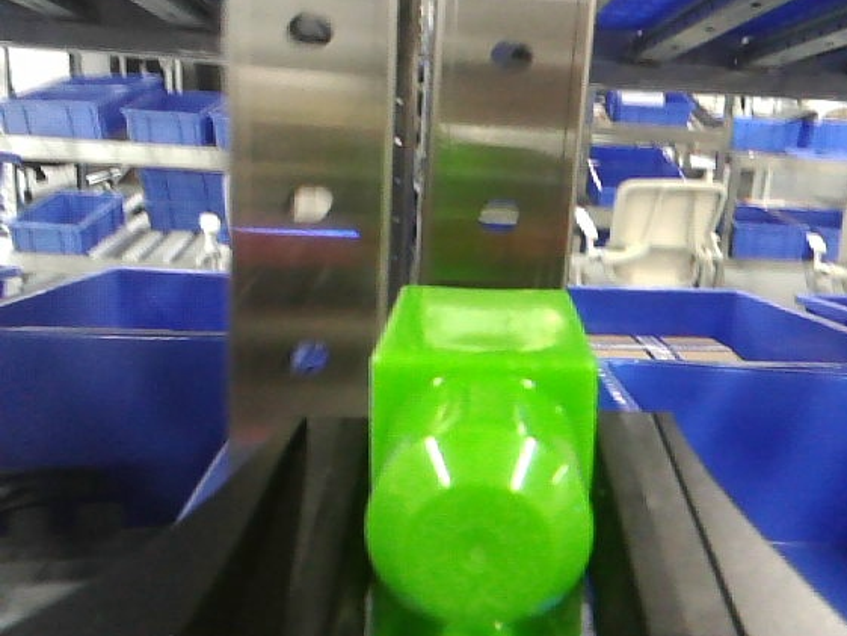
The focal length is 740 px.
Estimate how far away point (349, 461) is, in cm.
11.2
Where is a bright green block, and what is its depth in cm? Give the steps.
Pixel: (480, 467)
Edges: (371, 463), (593, 471)
Span in the image = √((593 − 371)² + (471 − 463)²) = 222 px
True span ≈ 3.0 cm
Depth = focal length × true span ÷ span in the image = 740 × 3.0 ÷ 222 = 10.0 cm
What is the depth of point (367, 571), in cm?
10.7
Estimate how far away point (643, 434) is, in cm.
10.9
